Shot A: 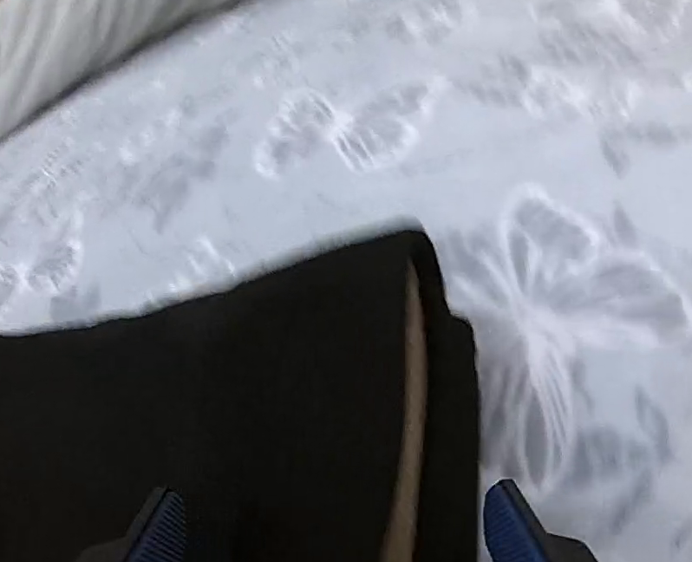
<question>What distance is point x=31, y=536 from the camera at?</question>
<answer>17.5 cm</answer>
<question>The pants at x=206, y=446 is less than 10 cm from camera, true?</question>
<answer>No</answer>
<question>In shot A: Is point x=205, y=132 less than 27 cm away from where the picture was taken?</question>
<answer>No</answer>
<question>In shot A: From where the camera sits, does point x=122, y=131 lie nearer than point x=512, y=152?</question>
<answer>No</answer>
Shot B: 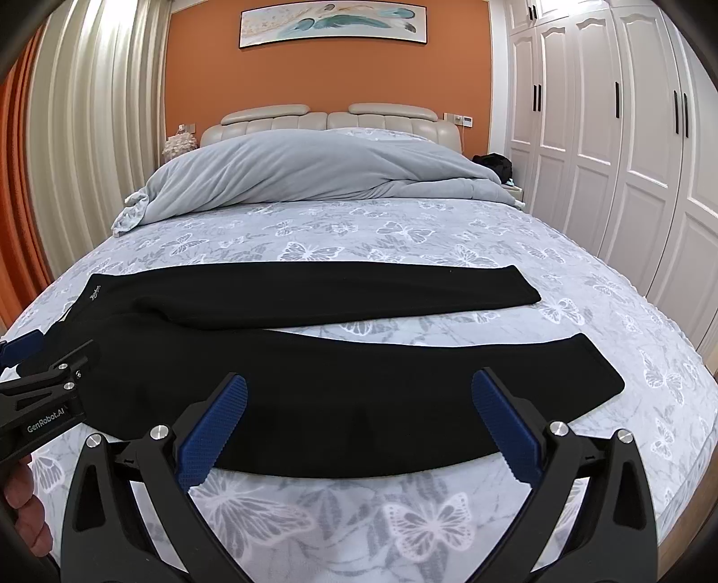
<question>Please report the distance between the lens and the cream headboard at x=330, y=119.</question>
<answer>161.0 cm</answer>
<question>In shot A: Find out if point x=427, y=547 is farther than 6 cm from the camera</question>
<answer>Yes</answer>
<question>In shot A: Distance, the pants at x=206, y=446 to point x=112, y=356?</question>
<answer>8.7 cm</answer>
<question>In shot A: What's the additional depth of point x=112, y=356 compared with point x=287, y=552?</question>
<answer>9.5 cm</answer>
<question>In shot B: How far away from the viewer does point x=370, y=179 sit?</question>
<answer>95.1 cm</answer>
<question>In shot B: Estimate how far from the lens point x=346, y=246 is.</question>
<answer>59.0 cm</answer>
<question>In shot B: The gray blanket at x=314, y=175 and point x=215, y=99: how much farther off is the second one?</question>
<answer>69.1 cm</answer>
